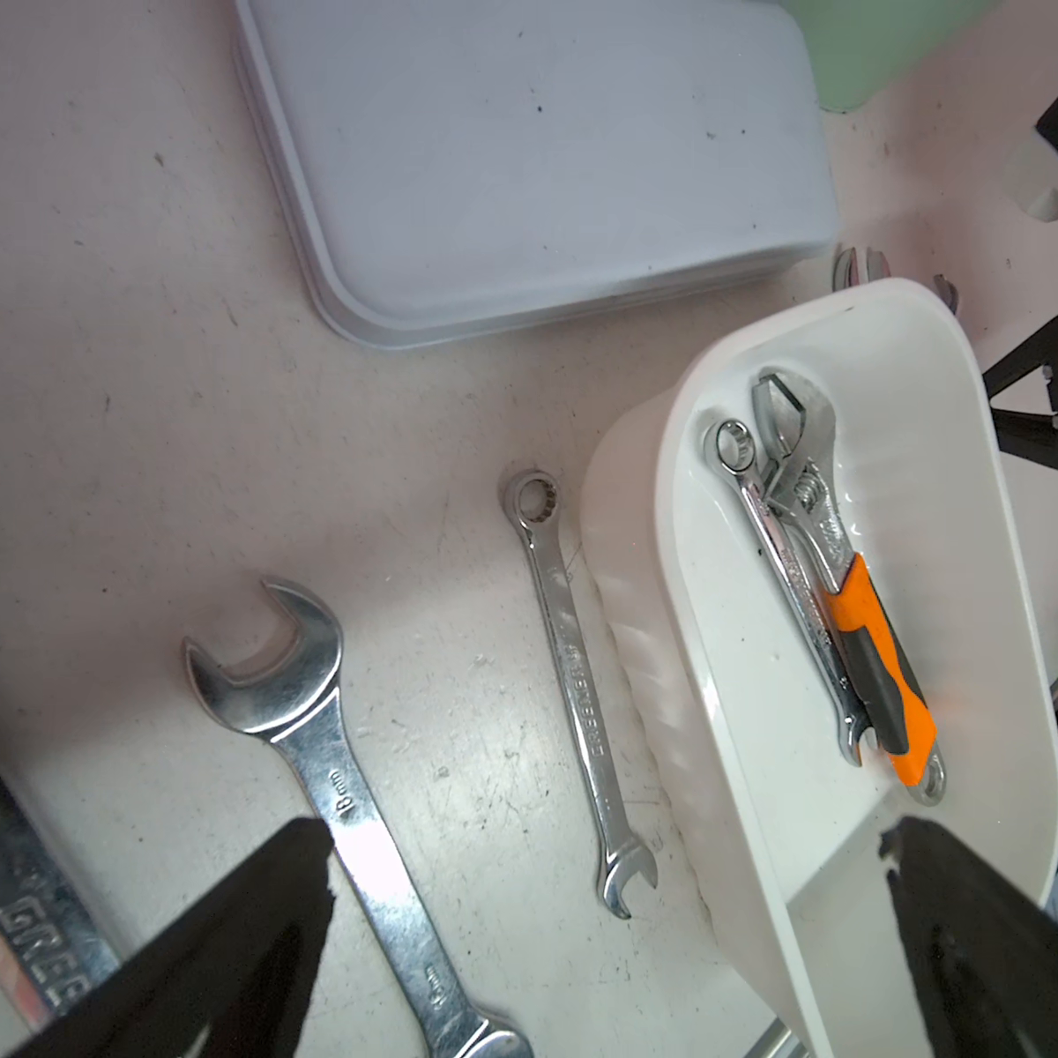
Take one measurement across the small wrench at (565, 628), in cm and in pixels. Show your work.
True span ≈ 13.8 cm
Endpoints: (527, 472), (628, 878)
Apparent span = √((628 - 527)² + (878 - 472)²) = 418 px
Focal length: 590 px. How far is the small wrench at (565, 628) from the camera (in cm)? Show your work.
Distance = focal length · true span / apparent span = 590 · 13.8 / 418 = 19.5 cm
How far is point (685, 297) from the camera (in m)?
0.23
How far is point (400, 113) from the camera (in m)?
0.15
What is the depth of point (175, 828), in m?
0.14
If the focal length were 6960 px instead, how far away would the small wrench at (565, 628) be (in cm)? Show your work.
Distance = focal length · true span / apparent span = 6960 · 13.8 / 418 = 229.8 cm
